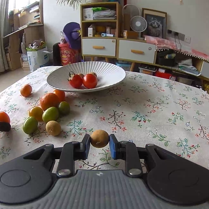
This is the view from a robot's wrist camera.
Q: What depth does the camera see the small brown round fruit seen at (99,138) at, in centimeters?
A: Around 13.1 cm.
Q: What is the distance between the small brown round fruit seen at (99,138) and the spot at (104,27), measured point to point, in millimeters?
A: About 1338 mm.
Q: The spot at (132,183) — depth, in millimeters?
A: It's roughly 47 mm from the lens.
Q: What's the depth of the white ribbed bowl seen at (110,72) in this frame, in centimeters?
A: About 34.6 cm.
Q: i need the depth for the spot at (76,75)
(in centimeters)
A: 29.3 cm.
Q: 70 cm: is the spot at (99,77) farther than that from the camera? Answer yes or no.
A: No
